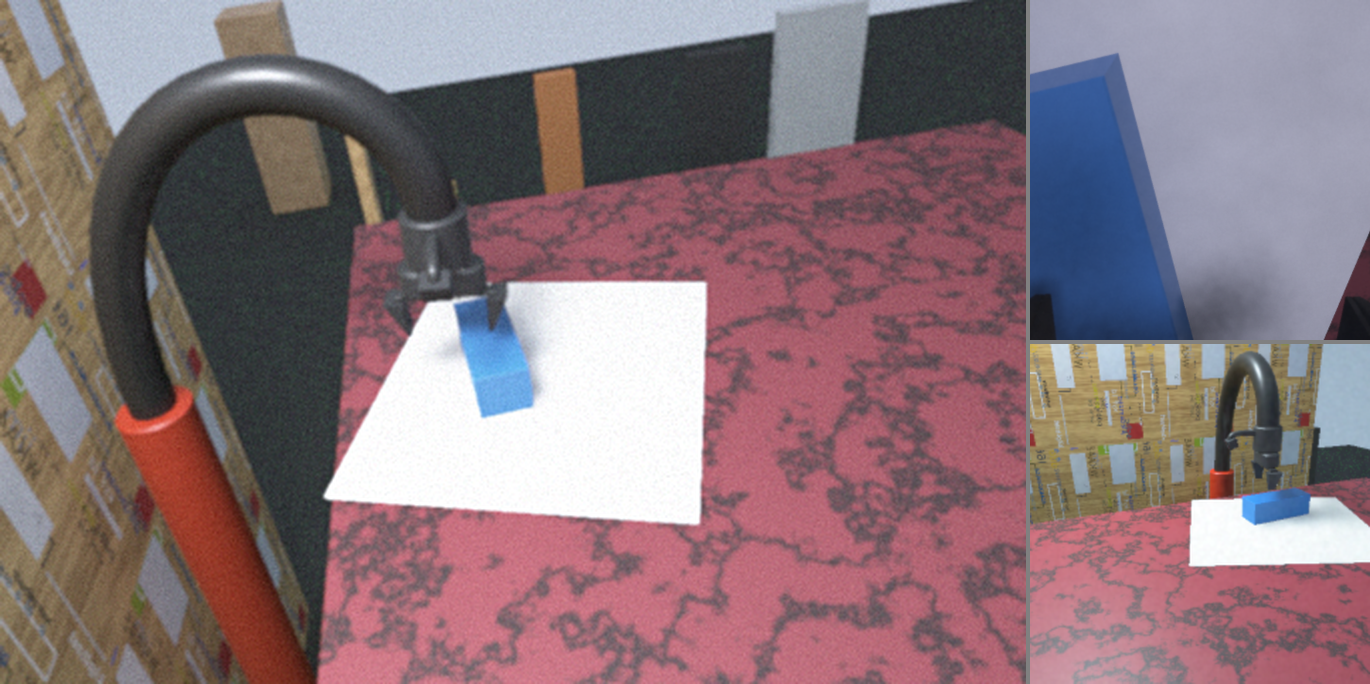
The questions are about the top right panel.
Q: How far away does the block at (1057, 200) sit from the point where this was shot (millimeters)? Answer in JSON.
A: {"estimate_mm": 130}
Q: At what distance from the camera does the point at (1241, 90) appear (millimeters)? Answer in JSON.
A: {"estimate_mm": 180}
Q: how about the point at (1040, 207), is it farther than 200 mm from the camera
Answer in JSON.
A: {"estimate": false}
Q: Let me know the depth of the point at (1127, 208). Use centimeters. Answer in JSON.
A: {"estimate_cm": 13.4}
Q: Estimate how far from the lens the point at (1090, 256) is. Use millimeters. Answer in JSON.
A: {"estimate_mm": 139}
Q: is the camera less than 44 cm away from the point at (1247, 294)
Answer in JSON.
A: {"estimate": true}
